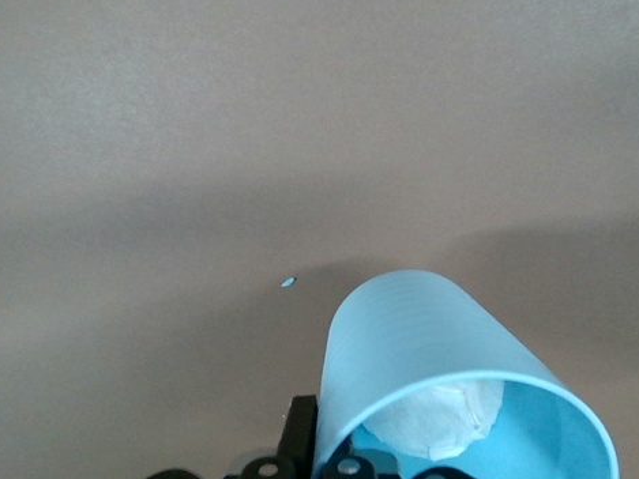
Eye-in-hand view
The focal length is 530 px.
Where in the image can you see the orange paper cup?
The camera can't see the orange paper cup from here.
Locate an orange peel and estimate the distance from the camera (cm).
This image doesn't seem to have an orange peel in it.
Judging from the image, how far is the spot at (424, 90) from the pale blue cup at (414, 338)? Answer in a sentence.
A straight line from the spot at (424, 90) to the pale blue cup at (414, 338) would be 13.2cm long.
